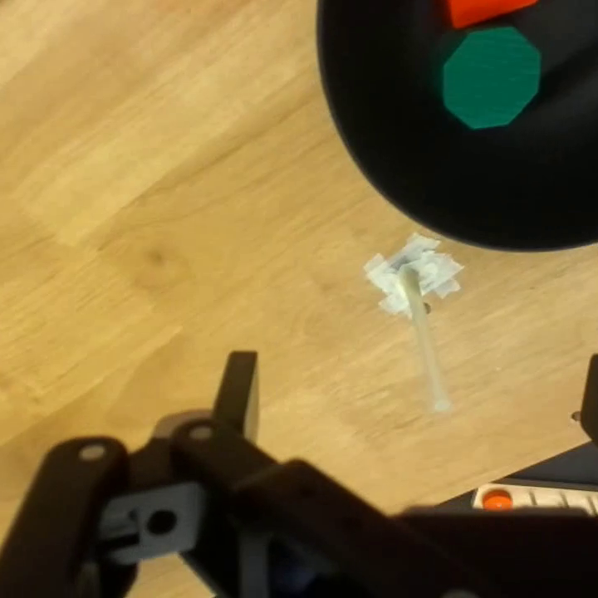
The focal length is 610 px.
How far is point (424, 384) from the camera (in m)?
0.378
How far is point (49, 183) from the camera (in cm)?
31.3
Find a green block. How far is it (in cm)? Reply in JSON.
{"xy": [492, 67], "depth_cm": 23.7}
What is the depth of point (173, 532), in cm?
11.5
